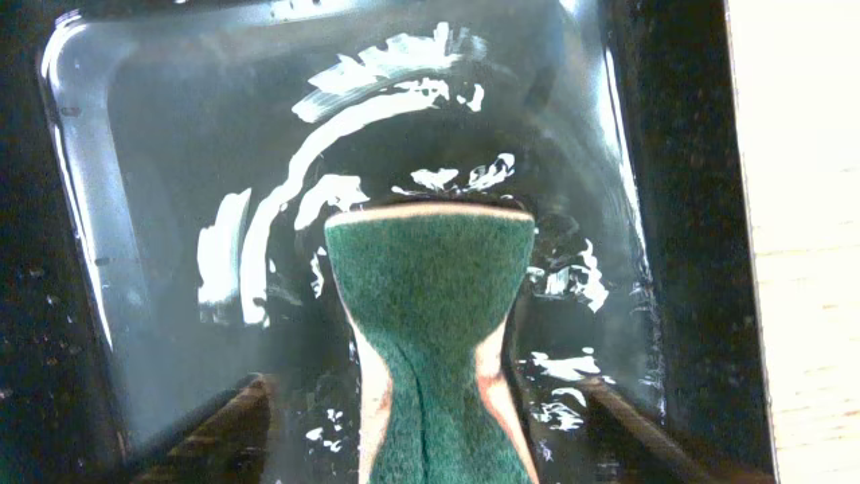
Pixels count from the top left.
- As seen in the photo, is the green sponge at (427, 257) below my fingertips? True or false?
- False.
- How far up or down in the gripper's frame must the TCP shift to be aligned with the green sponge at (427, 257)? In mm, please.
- Up 23mm.
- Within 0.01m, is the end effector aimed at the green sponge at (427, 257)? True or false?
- False.
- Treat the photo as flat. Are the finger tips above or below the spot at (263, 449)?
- Above.
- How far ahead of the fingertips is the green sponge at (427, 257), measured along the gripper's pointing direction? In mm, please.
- 23mm.
